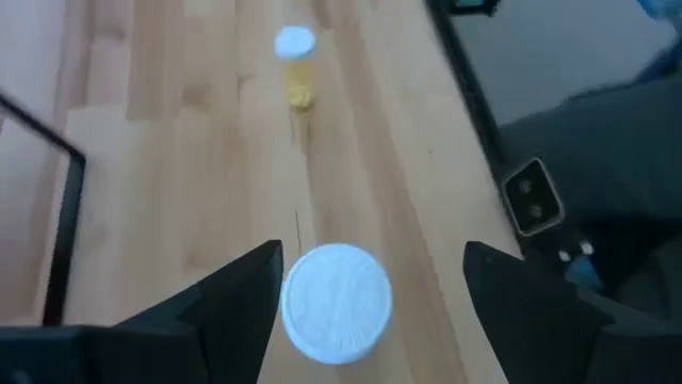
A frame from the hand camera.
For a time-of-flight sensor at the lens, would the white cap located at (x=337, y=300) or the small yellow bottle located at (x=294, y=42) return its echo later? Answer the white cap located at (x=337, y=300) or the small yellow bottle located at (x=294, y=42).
The small yellow bottle.

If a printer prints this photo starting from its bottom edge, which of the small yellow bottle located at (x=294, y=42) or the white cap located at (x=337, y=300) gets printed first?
The white cap.

